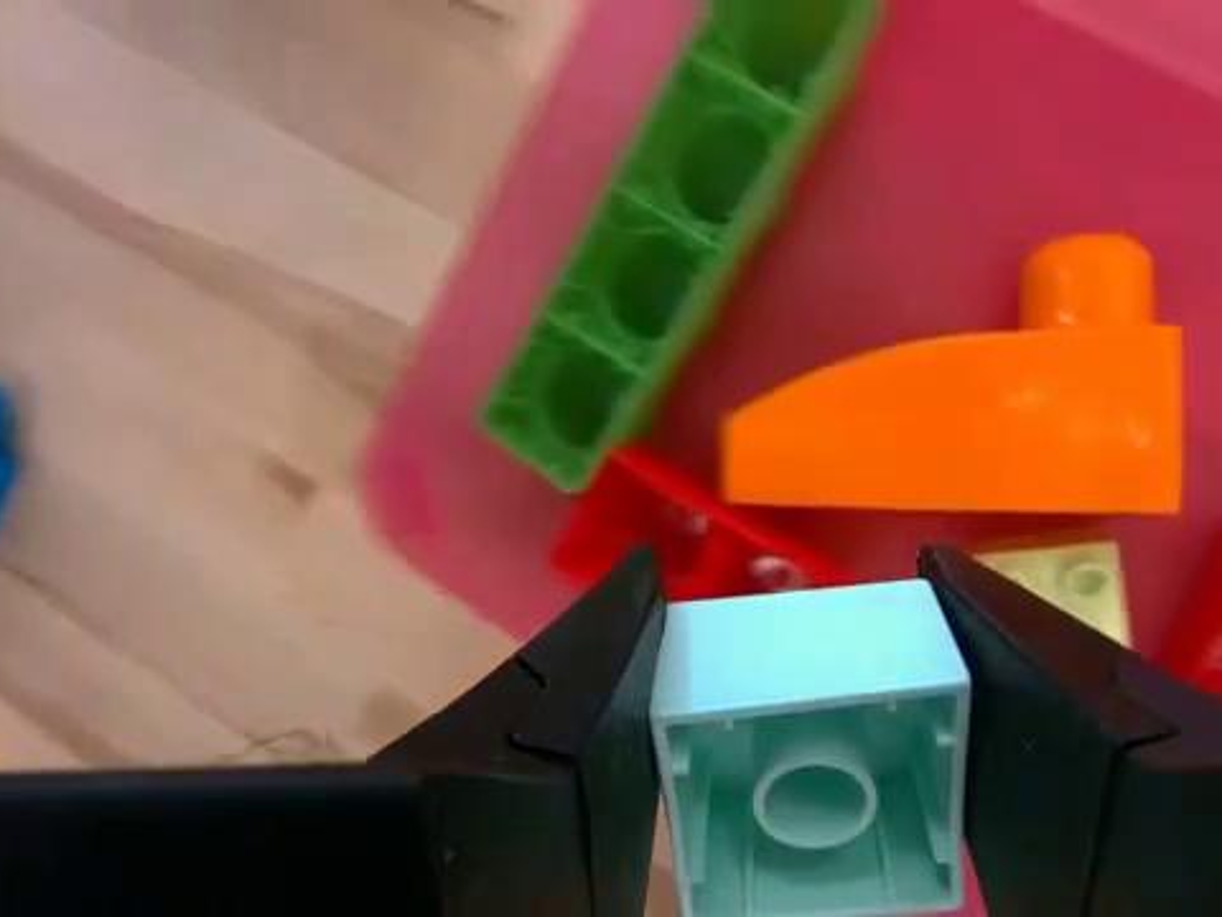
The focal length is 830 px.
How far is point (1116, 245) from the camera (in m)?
0.172
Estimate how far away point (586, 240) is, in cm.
18.8
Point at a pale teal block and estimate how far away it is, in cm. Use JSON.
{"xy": [813, 727], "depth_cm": 8.6}
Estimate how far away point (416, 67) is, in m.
0.230
